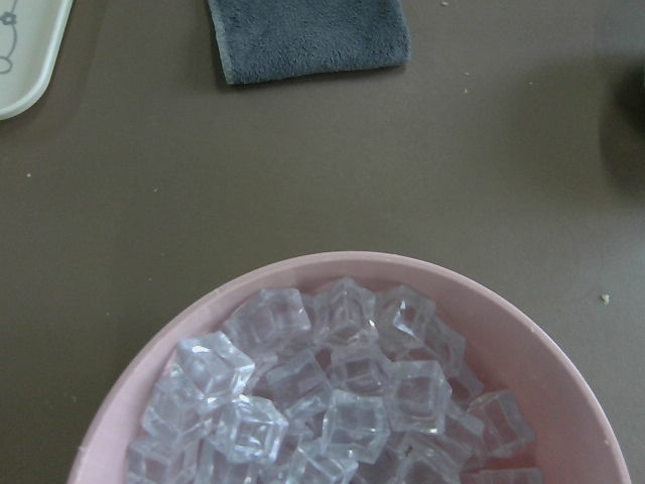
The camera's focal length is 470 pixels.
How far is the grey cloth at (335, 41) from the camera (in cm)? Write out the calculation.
Physical size ≈ 12.1 cm
Opposite edges: (218, 41), (409, 41)
Size in pixels = 409 - 218 = 191 px
Depth = focal length * physical size / size in pixels = 470 * 12.1 / 191 = 29.8 cm
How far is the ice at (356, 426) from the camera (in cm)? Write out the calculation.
Physical size ≈ 2.9 cm
Opposite edges: (325, 420), (389, 433)
Size in pixels = sqrt((389 - 325)^2 + (433 - 420)^2) = 65 px
Depth = focal length * physical size / size in pixels = 470 * 2.9 / 65 = 21.0 cm
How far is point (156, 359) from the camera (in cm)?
17.3
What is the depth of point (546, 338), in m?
0.178
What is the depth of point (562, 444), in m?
0.191
